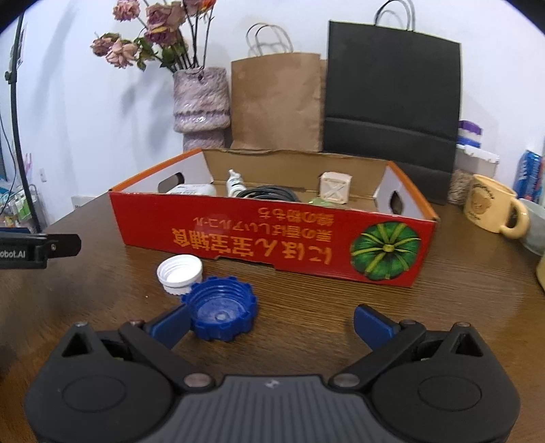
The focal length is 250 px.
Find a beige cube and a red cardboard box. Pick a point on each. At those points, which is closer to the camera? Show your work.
Beige cube: pixel (336, 186), depth ~ 35.7 cm
Red cardboard box: pixel (273, 239), depth ~ 21.2 cm
Depths: 21.2 < 35.7
Answer: red cardboard box
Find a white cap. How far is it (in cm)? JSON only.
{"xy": [180, 273], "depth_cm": 20.2}
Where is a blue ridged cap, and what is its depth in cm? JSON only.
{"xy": [221, 314], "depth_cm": 15.6}
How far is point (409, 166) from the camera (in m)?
0.39
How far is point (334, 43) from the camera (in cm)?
32.7
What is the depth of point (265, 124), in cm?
48.0
